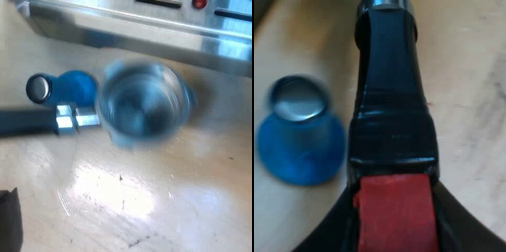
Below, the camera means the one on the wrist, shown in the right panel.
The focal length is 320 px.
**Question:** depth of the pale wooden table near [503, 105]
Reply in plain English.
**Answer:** 23.9 cm, roughly.

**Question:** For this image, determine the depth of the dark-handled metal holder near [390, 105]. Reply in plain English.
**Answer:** Estimated at 10.3 cm.

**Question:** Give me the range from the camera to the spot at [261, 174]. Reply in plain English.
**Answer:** Maybe 18.3 cm.

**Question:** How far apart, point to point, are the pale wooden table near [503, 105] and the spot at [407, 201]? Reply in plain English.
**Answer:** Looks like 17.8 cm.

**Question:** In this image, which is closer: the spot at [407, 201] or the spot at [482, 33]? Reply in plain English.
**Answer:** The spot at [407, 201], I think.

